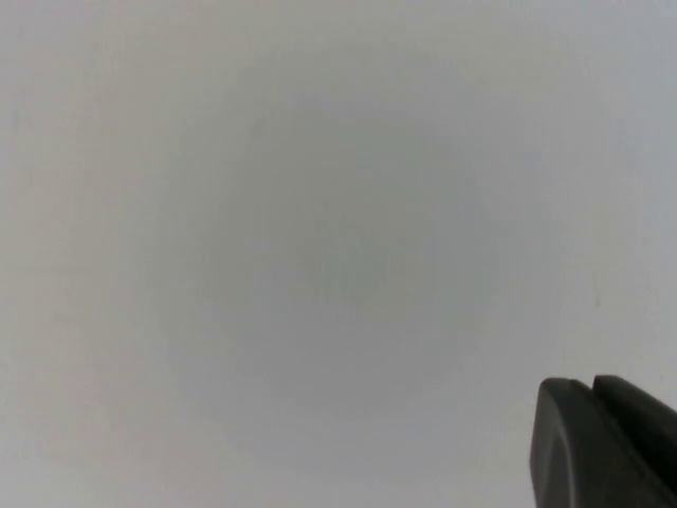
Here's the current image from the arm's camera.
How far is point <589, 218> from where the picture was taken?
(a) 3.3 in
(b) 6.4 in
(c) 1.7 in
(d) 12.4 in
(d)
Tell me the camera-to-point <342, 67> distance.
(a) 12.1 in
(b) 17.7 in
(a)
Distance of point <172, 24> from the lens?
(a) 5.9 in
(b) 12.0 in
(b)
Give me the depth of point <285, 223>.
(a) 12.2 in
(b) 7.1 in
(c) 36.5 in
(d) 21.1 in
(a)
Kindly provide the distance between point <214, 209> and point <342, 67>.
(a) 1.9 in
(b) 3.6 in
(b)
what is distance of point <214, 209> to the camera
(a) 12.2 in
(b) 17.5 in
(a)
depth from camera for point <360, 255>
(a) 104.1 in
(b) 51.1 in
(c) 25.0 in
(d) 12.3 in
(d)
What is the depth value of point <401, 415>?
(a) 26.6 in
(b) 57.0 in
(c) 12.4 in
(c)
